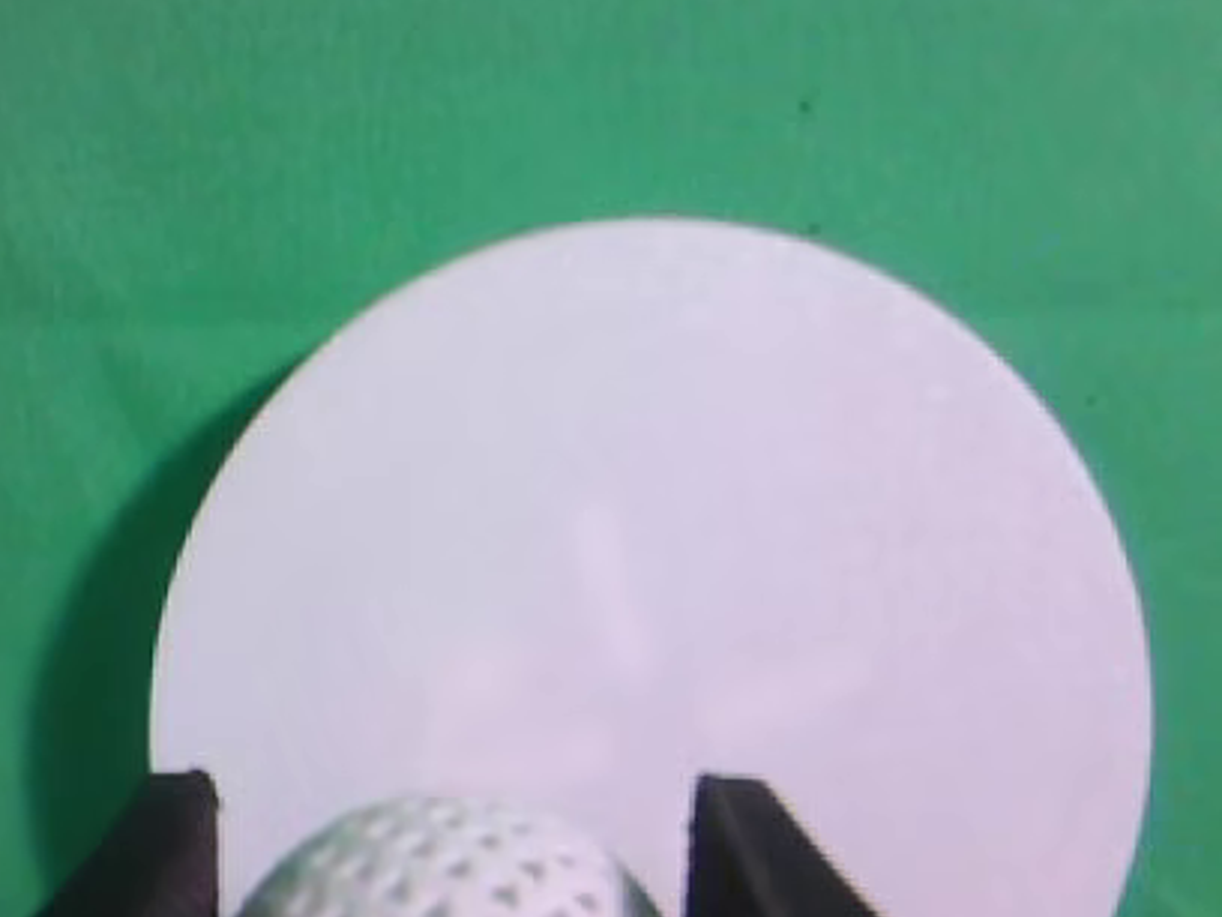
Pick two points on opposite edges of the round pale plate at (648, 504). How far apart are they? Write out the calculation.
Actual size ≈ 11.2 cm
Edge pixels: (195, 525), (1147, 675)
Apparent size = √((1147 - 195)² + (675 - 525)²) = 964 px
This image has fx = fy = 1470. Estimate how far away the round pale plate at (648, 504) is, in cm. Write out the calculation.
Depth = focal length · actual size / apparent size = 1470 · 11.2 / 964 = 17.1 cm
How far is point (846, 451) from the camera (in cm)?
17.2
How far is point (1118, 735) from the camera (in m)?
0.173
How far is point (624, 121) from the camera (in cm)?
18.4
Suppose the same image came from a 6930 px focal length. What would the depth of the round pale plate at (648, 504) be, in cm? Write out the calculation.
Depth = focal length · actual size / apparent size = 6930 · 11.2 / 964 = 80.5 cm
